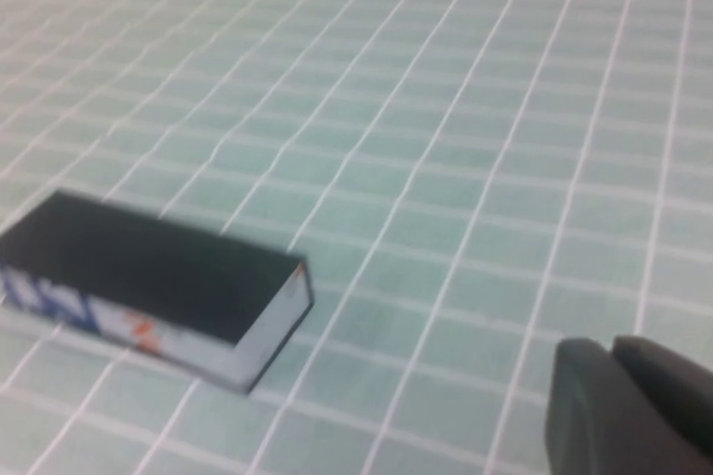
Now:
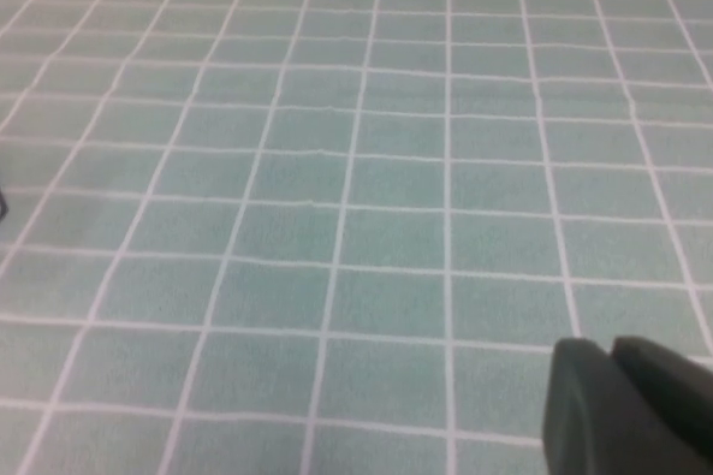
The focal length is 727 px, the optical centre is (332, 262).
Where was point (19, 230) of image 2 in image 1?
[323, 326]
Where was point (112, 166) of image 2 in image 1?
[403, 273]
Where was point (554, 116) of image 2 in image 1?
out of view
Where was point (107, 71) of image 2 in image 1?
[400, 173]
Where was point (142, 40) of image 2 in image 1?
[432, 143]
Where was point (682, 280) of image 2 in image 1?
out of view
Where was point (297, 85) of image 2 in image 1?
[584, 208]
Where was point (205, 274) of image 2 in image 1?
[490, 403]
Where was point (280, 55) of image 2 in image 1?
[568, 173]
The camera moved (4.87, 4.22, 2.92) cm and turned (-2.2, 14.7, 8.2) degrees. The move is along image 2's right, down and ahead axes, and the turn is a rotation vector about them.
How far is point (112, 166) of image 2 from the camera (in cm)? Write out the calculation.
Match in image 1: (403, 273)
Lens distortion: small
Without the rotation = (403, 273) rotated by (2.2, -14.7, -8.2) degrees = (215, 248)
Parallax in x = 215 − 112 = 103 px
Pixels from centre = 215 − 332 = -117 px
Depth = (focal length × move right − pixels from centre × move ahead) / parallax = (727 × 4.87 − (-117) × 2.92) / 103 = (3540.49 − (-341.64)) / 103 = 3882.13 / 103 = 37.7 cm
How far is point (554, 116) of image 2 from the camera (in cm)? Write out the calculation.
Match in image 1: out of view, so can't triangulate
Estimated depth ≈ 40.7 cm
